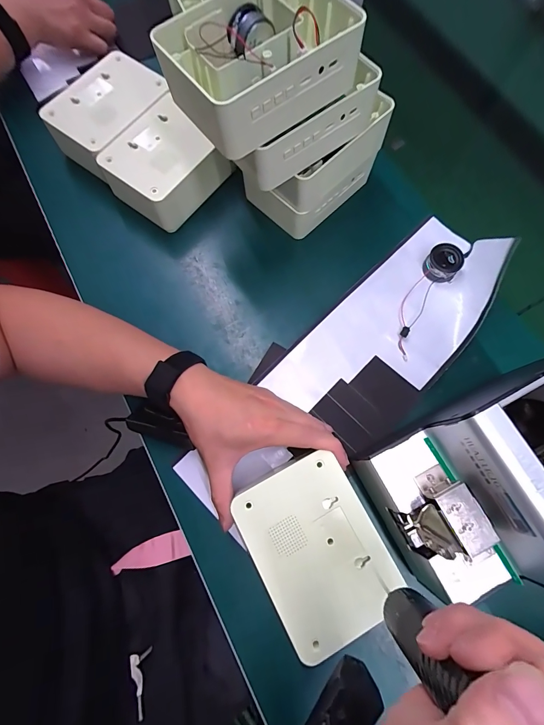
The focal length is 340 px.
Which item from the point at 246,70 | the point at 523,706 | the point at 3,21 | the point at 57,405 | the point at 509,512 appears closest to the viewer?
the point at 523,706

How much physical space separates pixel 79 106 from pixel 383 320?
45.3cm

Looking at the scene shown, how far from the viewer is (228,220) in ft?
1.494

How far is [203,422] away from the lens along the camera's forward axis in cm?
29.8

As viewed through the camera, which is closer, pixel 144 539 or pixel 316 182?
pixel 316 182

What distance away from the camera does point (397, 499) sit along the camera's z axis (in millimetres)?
269

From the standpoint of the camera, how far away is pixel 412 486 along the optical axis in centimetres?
27.2

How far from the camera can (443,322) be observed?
39.2cm

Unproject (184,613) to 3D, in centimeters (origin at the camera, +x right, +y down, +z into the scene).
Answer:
(-10.3, 29.9, 40.1)

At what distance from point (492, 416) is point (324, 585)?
18.6 cm

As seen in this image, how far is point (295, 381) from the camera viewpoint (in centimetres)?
37.4

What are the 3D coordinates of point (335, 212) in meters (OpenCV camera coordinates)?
(0.083, -0.192, 0.438)

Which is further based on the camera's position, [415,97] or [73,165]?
[415,97]

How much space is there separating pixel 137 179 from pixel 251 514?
37.2 cm

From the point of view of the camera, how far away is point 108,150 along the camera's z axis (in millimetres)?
391

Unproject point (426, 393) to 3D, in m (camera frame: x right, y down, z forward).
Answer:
(0.167, 0.034, 0.366)

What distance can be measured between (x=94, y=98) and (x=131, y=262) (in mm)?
211

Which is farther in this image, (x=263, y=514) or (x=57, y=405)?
(x=57, y=405)

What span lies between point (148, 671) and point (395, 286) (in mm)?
510

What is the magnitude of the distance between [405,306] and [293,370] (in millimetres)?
153

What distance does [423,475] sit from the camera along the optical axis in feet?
0.899

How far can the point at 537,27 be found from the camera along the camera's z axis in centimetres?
58.6

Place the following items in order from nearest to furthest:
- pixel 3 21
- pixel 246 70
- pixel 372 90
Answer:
1. pixel 246 70
2. pixel 372 90
3. pixel 3 21
